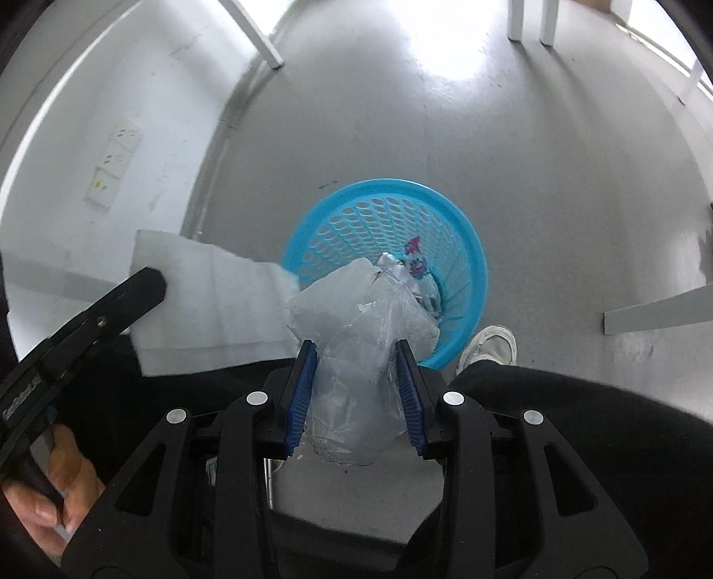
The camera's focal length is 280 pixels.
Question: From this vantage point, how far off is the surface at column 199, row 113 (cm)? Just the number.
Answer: 69.3

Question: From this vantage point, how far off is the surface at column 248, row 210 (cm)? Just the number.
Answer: 72.9

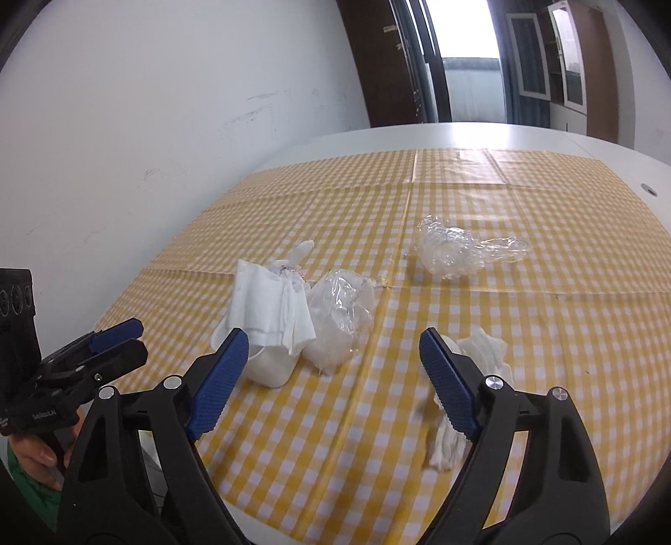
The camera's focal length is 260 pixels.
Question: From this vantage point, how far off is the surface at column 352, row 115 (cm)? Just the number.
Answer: 175.4

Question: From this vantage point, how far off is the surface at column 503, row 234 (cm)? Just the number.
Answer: 29.8

